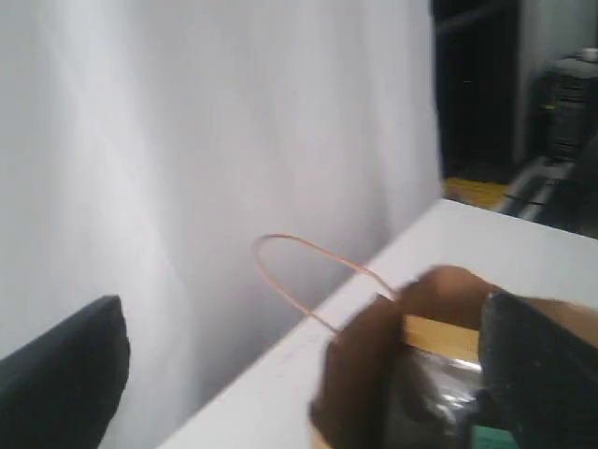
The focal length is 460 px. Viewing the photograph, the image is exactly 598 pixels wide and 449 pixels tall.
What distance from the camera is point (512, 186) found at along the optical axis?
2.07 metres

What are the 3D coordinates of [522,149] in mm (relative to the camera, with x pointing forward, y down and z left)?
(2045, -240, -994)

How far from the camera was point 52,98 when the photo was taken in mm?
408

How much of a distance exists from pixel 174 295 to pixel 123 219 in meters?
0.12

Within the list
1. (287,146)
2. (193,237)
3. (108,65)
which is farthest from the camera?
(287,146)

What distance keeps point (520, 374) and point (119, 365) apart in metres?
0.09

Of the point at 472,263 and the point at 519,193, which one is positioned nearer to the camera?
the point at 472,263

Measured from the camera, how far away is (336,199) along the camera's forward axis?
696 millimetres

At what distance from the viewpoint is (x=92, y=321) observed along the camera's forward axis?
10.0 cm

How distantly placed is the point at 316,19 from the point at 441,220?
1.355ft

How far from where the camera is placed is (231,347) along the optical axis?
0.62 meters

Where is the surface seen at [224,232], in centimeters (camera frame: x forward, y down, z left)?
(56.6, 3.5, 9.0)

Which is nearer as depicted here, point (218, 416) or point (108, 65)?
point (108, 65)

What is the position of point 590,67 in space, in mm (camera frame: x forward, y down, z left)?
(1927, -563, -1218)

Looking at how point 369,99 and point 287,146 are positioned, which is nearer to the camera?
point 287,146

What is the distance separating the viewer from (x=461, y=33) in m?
1.75

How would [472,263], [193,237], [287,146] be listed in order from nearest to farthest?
[193,237] → [287,146] → [472,263]

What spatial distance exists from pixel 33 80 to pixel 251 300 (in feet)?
1.21

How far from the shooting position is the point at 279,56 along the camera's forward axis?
563mm

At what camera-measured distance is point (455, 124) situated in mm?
2023

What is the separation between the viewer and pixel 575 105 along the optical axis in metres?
2.02

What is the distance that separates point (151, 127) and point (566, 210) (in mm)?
1840

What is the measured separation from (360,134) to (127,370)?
2.020 feet
